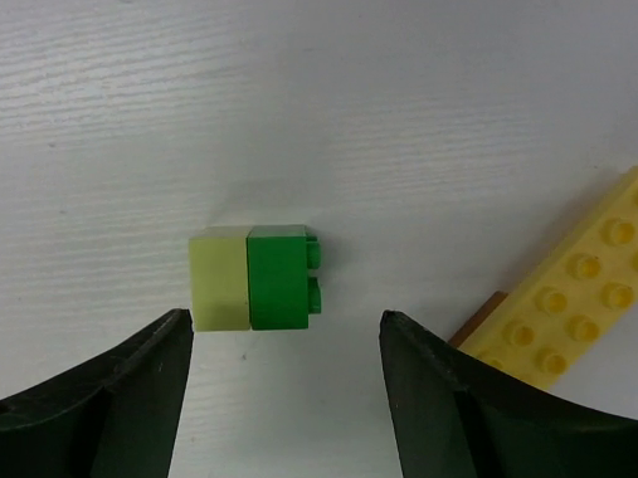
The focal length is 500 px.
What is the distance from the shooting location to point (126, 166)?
0.182 metres

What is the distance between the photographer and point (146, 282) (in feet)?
0.620

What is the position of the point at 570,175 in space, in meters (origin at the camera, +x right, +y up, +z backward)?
(0.093, 0.023, -0.190)

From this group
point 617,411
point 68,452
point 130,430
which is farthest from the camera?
point 617,411

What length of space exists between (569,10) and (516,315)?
0.109 meters

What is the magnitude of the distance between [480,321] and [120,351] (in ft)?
0.445

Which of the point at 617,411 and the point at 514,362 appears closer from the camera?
the point at 514,362

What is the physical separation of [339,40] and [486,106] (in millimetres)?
58

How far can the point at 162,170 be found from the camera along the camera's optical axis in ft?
0.601

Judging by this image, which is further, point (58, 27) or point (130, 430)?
point (58, 27)

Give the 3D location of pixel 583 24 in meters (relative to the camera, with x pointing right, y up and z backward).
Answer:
(0.093, 0.076, -0.182)

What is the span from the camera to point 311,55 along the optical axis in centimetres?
18.0

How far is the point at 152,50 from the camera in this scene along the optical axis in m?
0.177

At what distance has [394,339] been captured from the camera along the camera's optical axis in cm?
12.9

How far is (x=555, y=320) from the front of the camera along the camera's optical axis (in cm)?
17.9

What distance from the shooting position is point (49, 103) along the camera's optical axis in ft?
0.583

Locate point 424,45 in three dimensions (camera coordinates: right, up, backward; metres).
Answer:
(0.037, 0.069, -0.181)

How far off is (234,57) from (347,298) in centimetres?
9.9

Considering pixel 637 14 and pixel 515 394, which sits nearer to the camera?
pixel 515 394

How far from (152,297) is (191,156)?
57 mm

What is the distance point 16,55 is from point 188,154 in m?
0.072

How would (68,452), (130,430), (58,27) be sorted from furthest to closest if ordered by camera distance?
(58,27) → (130,430) → (68,452)

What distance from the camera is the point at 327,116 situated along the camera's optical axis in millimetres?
183
